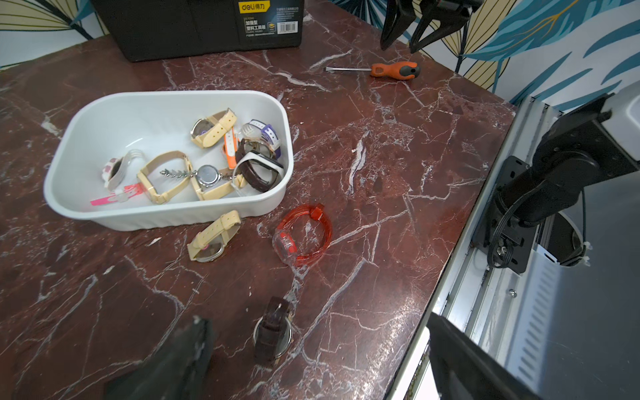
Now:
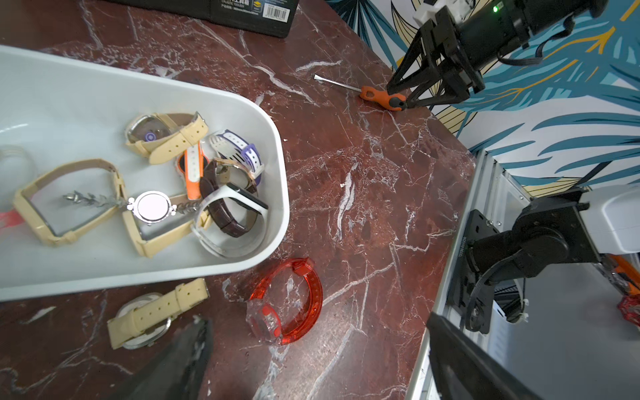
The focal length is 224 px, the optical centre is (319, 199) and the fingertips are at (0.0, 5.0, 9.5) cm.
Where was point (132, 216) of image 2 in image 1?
[196, 180]
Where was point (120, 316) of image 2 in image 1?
[193, 240]
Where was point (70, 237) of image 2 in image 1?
[165, 195]
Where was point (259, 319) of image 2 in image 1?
[279, 241]
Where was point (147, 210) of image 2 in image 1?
[205, 177]
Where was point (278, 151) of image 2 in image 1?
[285, 123]
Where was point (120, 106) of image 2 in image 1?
[185, 116]
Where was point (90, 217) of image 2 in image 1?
[175, 184]
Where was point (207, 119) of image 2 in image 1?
[236, 112]
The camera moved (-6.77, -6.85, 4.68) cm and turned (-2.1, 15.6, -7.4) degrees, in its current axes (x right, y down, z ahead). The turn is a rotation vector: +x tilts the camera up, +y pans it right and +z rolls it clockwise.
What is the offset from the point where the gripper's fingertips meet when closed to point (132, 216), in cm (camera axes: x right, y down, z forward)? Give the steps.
In image 1: (196, 180)
Lens distortion: small
Without the rotation = (196, 180) rotated by (2.1, -15.6, 7.4) degrees = (104, 143)
Shift in y = 143 - 216 = -73 px
Pixels from centre = 143 - 199 = -56 px
Depth = (focal length * move down - pixels from centre * move ahead) / shift = (224 * (-6.85) - (-56) * 4.68) / (-73) = (-1534.4 - (-262.08)) / (-73) = -1272.32 / (-73) = 17.4 cm
Right of the camera = (x - centre x) * depth / focal length = (132 - 319) * 17.4 / 224 = -14.5 cm
Down from the camera = (y - centre y) * depth / focal length = (216 - 199) * 17.4 / 224 = 1.3 cm
From the fingertips = (right, down, depth) - fingertips = (-14.5, 1.3, 17.4) - (0.0, 5.0, 9.5) = (-14.5, -3.7, 7.9) cm
If I closed now, would that point be between the fingertips? no
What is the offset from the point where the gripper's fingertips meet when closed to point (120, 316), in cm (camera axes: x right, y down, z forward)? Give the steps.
In image 1: (193, 240)
Lens distortion: small
Without the rotation = (193, 240) rotated by (2.1, -15.6, 7.4) degrees = (91, 215)
Shift in y = 215 - 316 = -101 px
Pixels from centre = 215 - 199 = 16 px
Depth = (focal length * move down - pixels from centre * move ahead) / shift = (224 * (-6.85) - 16 * 4.68) / (-101) = (-1534.4 - 74.88) / (-101) = -1609.28 / (-101) = 15.9 cm
Right of the camera ≈ -14.2 cm
Down from the camera ≈ 7.8 cm
From the fingertips = (right, down, depth) - fingertips = (-14.2, 7.8, 15.9) - (0.0, 5.0, 9.5) = (-14.2, 2.8, 6.4) cm
If I closed now, would that point be between the fingertips? no
